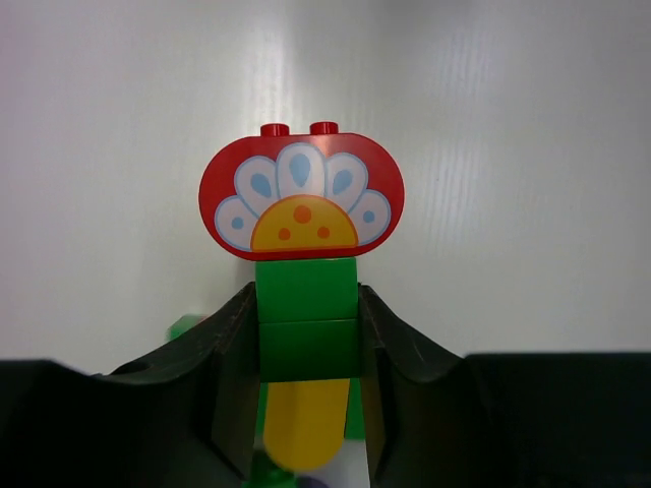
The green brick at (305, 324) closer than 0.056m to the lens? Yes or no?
no
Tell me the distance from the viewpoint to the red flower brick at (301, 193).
0.13m
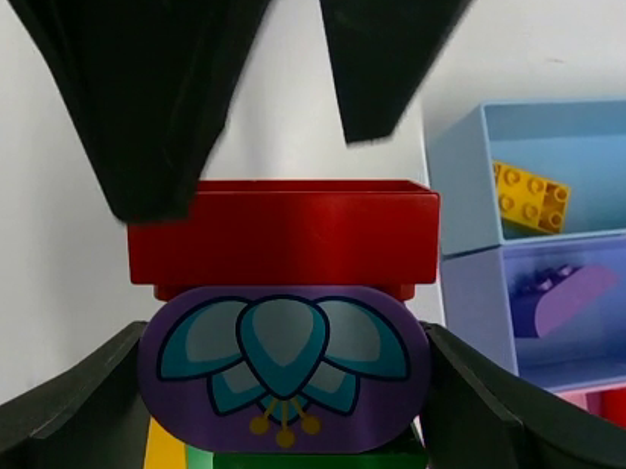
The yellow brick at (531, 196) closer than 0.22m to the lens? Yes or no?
no
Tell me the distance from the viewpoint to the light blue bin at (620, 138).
0.40m
